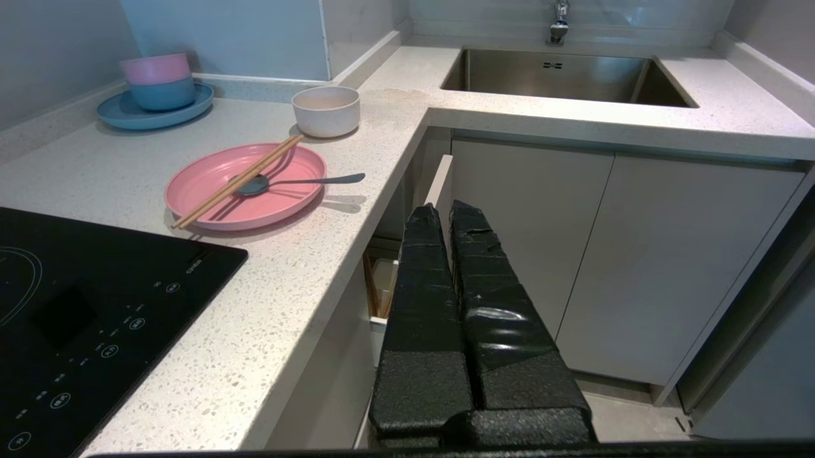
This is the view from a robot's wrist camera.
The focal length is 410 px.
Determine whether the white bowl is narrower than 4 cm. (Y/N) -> N
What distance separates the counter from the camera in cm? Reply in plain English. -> Around 37.8 cm.
